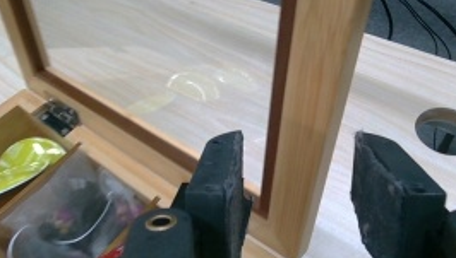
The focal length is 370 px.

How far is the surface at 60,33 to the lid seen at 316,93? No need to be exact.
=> Straight line: 42 cm.
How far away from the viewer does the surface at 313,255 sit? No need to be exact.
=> Approximately 24 cm.
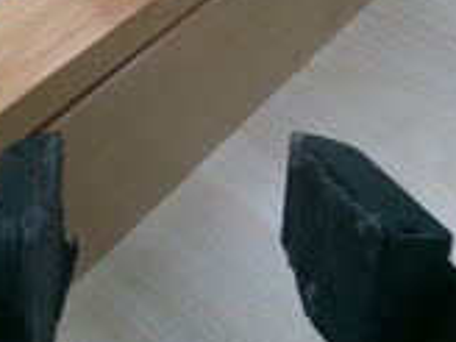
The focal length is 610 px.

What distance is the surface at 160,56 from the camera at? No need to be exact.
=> 14 cm or so.
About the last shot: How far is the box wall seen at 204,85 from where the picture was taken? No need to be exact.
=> About 17 cm from the camera.
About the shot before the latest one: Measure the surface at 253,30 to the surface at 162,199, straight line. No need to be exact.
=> It's about 26 cm.
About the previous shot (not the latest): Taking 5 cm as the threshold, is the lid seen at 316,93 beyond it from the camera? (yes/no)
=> Yes.
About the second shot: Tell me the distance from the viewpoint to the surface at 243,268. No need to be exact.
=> Somewhere near 19 cm.
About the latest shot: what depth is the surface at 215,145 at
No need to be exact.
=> Roughly 21 cm from the viewpoint.
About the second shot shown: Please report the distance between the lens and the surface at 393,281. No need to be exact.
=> 7 cm from the camera.
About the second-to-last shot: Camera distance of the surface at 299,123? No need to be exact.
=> Around 13 cm.
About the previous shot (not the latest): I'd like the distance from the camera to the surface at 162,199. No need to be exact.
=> Close to 20 cm.
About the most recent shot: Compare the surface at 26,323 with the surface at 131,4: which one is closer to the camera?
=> The surface at 26,323.
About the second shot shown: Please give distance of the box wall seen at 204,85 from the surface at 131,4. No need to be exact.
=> About 5 cm.
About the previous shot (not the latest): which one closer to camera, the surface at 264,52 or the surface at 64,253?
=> The surface at 64,253.
